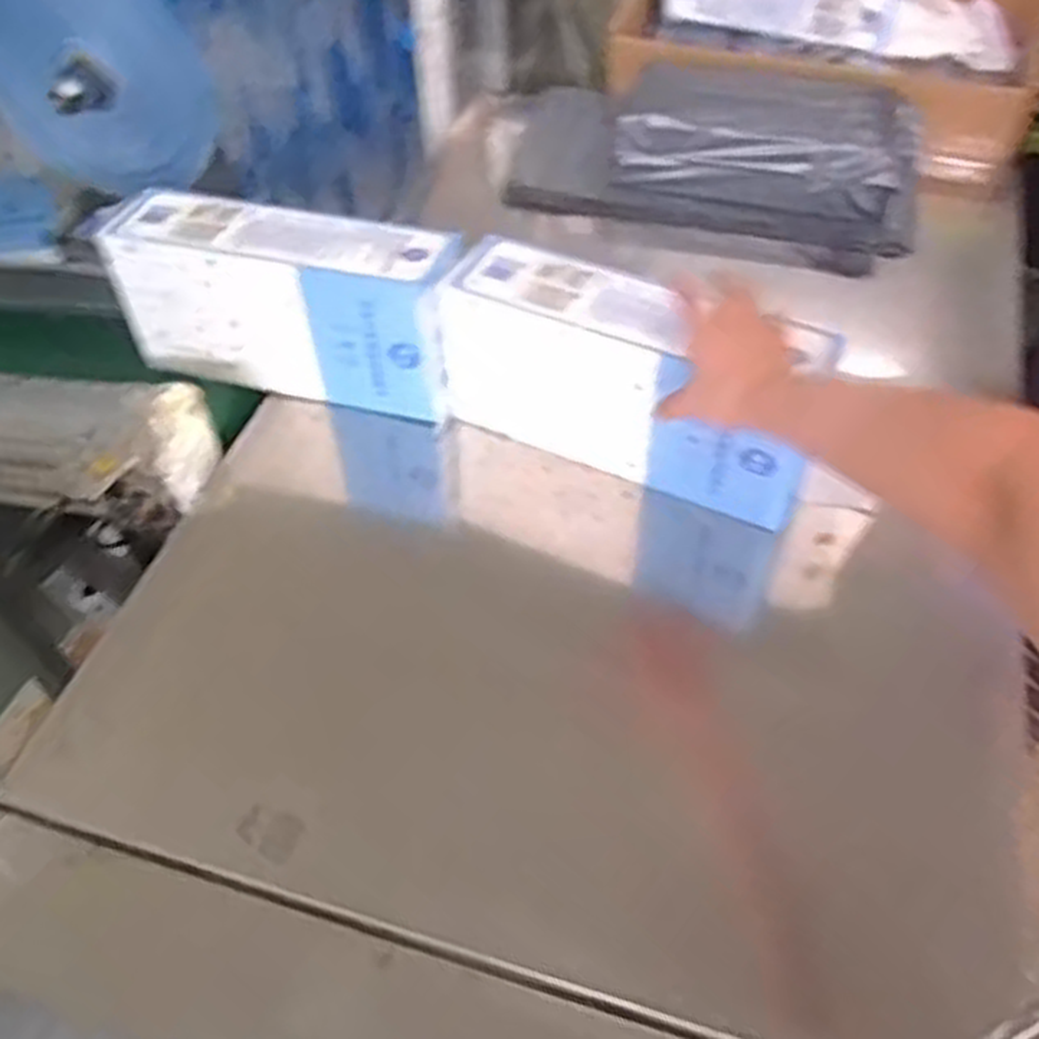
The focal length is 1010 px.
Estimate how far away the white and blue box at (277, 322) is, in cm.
94.5
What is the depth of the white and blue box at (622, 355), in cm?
86.9
